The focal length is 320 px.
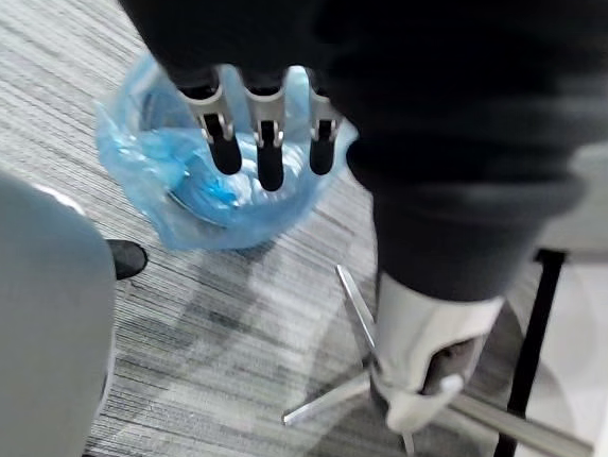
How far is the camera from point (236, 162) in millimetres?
163

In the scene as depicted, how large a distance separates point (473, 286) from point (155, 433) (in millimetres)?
630

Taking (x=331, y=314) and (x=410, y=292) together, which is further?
(x=331, y=314)

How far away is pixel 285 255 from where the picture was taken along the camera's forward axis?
0.636 m

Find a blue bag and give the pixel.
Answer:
[146, 172]

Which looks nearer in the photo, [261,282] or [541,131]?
[541,131]

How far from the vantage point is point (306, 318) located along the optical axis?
0.643 metres

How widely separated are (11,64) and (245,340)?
566 mm

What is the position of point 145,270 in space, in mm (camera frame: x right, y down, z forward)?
(-262, 70, 532)

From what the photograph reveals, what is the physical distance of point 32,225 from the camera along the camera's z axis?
140mm

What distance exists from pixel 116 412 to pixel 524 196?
0.632 m

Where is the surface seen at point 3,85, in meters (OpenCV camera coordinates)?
(-0.438, -0.208, 0.473)

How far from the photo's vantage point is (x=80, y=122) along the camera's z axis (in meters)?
0.508

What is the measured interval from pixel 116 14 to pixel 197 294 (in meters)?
0.484

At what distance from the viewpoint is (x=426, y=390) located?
7.4cm

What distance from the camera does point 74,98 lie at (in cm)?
50.7

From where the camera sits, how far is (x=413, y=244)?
0.198 feet

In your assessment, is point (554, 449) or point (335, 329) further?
point (335, 329)
